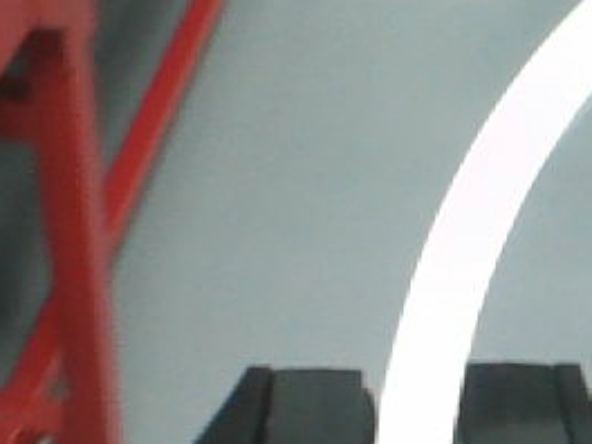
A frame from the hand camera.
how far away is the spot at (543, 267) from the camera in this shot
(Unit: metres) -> Relative to the camera, the spot at (543, 267) sits at a depth of 1.58 meters.
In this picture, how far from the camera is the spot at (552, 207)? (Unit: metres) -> In camera coordinates, the spot at (552, 207) has a depth of 1.67 meters.
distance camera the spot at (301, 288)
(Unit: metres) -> Seen from the camera, the spot at (301, 288) lies at a depth of 1.55 meters.
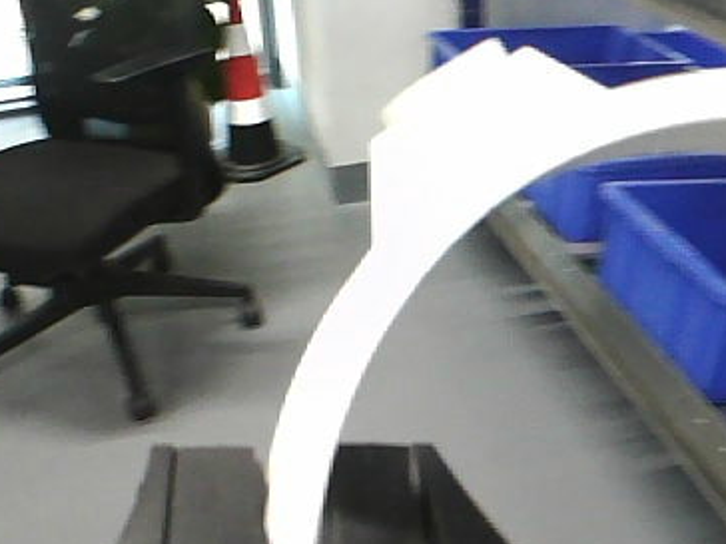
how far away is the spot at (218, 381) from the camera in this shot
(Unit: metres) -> Relative to the camera, the spot at (218, 381) sits at a depth of 2.01 meters.
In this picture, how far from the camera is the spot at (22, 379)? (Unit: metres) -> In camera coordinates, the spot at (22, 379) has a depth of 2.08 meters.
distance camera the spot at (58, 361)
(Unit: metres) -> Seen from the camera, the spot at (58, 361) lies at a depth of 2.11 meters.
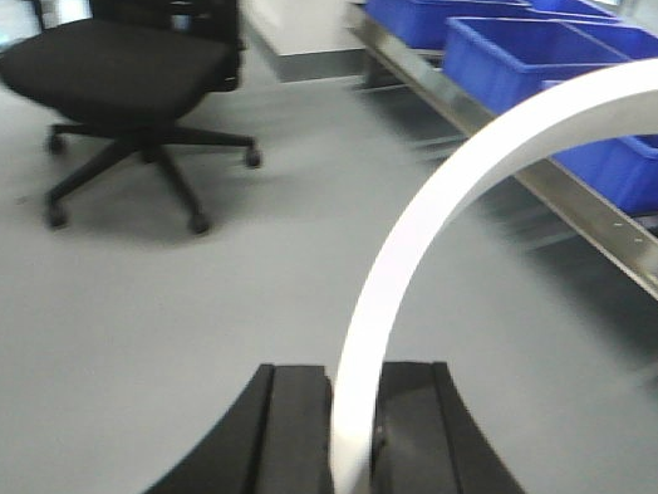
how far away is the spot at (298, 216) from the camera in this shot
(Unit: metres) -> Relative to the camera, the spot at (298, 216) sits at a depth of 1.83 meters.
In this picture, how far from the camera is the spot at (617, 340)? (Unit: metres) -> In camera coordinates, the spot at (617, 340) has a depth of 1.53 meters.
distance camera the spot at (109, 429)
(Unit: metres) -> Seen from the camera, the spot at (109, 429) lies at a depth of 1.26 meters.
